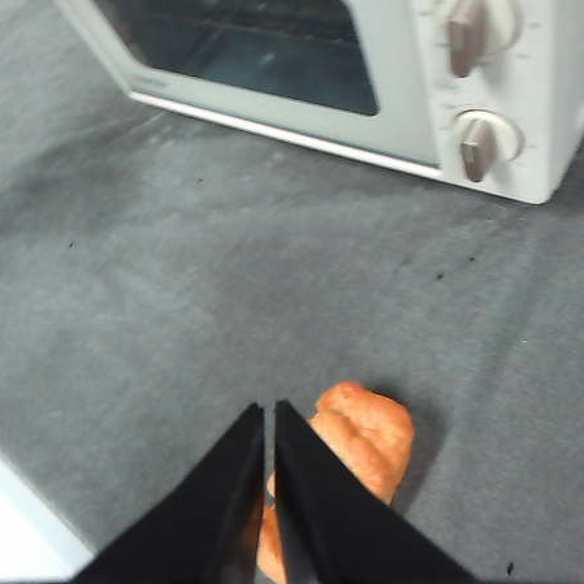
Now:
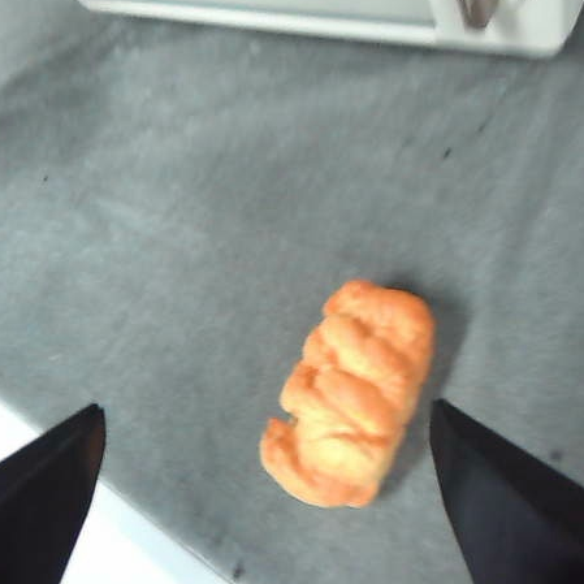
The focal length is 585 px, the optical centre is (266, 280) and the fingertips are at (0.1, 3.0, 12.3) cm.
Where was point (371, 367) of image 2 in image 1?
[355, 465]
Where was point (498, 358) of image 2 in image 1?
[468, 471]
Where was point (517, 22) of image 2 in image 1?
[509, 177]
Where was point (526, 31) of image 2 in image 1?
[517, 185]
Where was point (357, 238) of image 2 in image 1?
[351, 341]
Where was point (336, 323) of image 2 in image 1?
[327, 418]
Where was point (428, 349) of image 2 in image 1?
[406, 454]
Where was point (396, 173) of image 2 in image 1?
[392, 288]
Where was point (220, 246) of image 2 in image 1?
[226, 330]
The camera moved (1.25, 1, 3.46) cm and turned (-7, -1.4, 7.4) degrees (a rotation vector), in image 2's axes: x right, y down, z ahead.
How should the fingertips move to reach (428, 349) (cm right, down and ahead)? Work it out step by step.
In image 1: (406, 454)
Lens distortion: small
Without the rotation = (406, 454) rotated by (7, 1.4, -7.4) degrees = (434, 360)
Parallax in y = 360 - 349 = 11 px
Pixels from centre = 360 - 280 = 80 px
Depth = (focal length · move down - pixels from centre · move ahead) / parallax = (585 · 1 - 80 · 3.46) / 11 = (585 - 276.8) / 11 = 308.2 / 11 = 28.0 cm
Right of the camera = (x - centre x) · depth / focal length = (428 - 266) · 28.0 / 585 = 7.8 cm
Down from the camera = (y - centre y) · depth / focal length = (349 - 280) · 28.0 / 585 = 3.3 cm
Offset = (right, down, depth) - fingertips = (7.8, 3.3, 28.0) - (0.1, 3.0, 12.3) = (7.7, 0.3, 15.7) cm
If I closed now, would that point be between the fingertips? no
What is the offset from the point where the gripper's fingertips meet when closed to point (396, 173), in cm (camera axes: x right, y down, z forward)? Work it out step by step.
In image 1: (392, 288)
Lens distortion: small
Without the rotation = (392, 288) rotated by (7, 1.4, -7.4) degrees = (403, 199)
Parallax in y = 199 - 173 = 26 px
Pixels from centre = 199 - 280 = -81 px
Depth = (focal length · move down - pixels from centre · move ahead) / parallax = (585 · 1 - (-81) · 3.46) / 26 = (585 - (-280.26)) / 26 = 865.26 / 26 = 33.3 cm
Right of the camera = (x - centre x) · depth / focal length = (396 - 266) · 33.3 / 585 = 7.4 cm
Down from the camera = (y - centre y) · depth / focal length = (173 - 280) · 33.3 / 585 = -6.1 cm
Offset = (right, down, depth) - fingertips = (7.4, -6.1, 33.3) - (0.1, 3.0, 12.3) = (7.3, -9.1, 21.0) cm
If I closed now, would that point be between the fingertips? no
